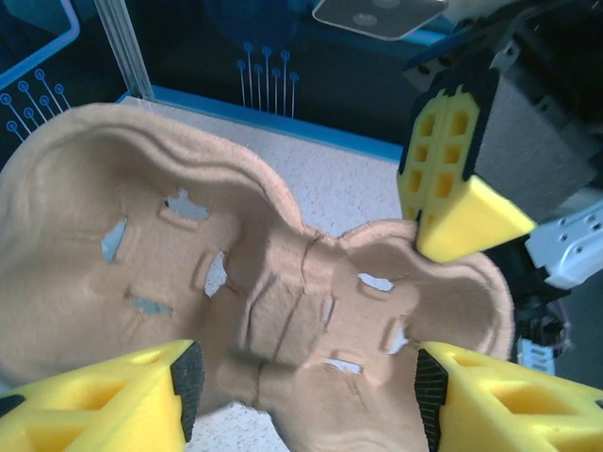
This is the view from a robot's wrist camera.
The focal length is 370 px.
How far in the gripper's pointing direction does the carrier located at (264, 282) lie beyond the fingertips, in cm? 4.2 cm
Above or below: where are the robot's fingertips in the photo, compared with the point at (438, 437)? Above
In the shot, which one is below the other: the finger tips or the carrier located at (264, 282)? The finger tips
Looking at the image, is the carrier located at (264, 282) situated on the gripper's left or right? Left
